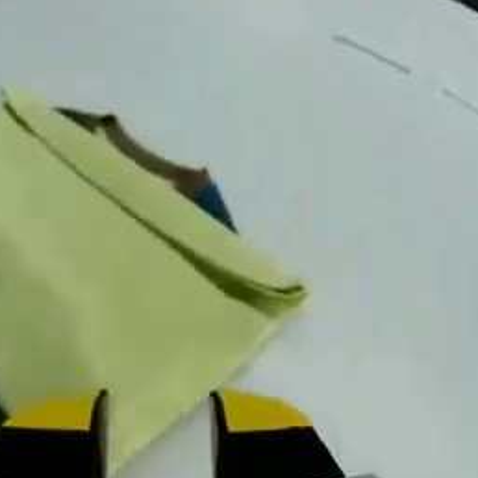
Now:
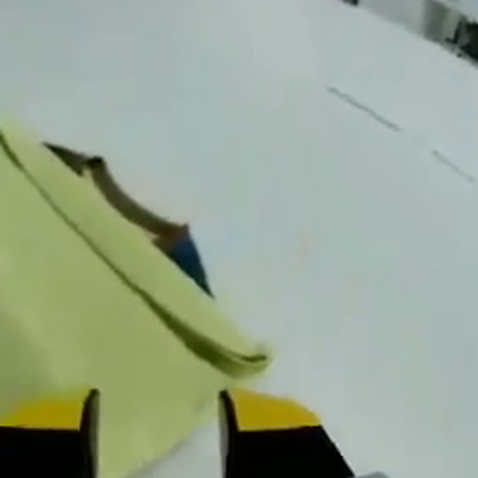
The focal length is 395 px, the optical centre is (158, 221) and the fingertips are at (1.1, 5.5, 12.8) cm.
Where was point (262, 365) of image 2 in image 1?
[298, 296]
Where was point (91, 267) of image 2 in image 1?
[113, 219]
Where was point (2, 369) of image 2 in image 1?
[28, 330]
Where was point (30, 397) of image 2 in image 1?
[47, 381]
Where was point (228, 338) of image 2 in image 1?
[260, 273]
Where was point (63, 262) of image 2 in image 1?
[84, 217]
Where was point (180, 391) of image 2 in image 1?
[215, 333]
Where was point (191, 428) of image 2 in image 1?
[231, 369]
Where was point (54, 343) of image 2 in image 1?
[81, 297]
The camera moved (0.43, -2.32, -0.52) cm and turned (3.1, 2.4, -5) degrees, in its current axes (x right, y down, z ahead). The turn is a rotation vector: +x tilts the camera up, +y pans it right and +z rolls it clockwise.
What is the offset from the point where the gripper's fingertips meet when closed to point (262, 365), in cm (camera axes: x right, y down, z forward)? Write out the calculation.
Match in image 1: (298, 296)
Lens distortion: too large to triangulate
Depth by eye ≈ 22.7 cm
Right of the camera ≈ 6.5 cm
Down from the camera ≈ 8.9 cm
From the fingertips = (right, down, depth) - fingertips = (6.5, 8.9, 22.7) - (1.1, 5.5, 12.8) = (5.4, 3.4, 9.9) cm
Is that point where the fingertips would close? no
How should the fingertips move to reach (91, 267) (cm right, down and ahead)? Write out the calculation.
Match in image 1: (113, 219)
Lens distortion: small
Without the rotation = (113, 219) rotated by (-3.1, -2.4, 5) degrees = (96, 236)
Disparity in y = 236 - 267 = -31 px
Pixels from centre = 236 - 221 = 15 px
Depth = (focal length · move down - pixels from centre · move ahead) / disparity = (395 · (-2.32) - 15 · (-0.52)) / (-31) = (-916.4 - (-7.8)) / (-31) = -908.6 / (-31) = 29.3 cm
Right of the camera = (x - centre x) · depth / focal length = (91 - 158) · 29.3 / 395 = -5.0 cm
Down from the camera = (y - centre y) · depth / focal length = (267 - 221) · 29.3 / 395 = 3.4 cm
From the fingertips = (right, down, depth) - fingertips = (-5.0, 3.4, 29.3) - (1.1, 5.5, 12.8) = (-6.1, -2.1, 16.5) cm
Is that point where the fingertips would close? no
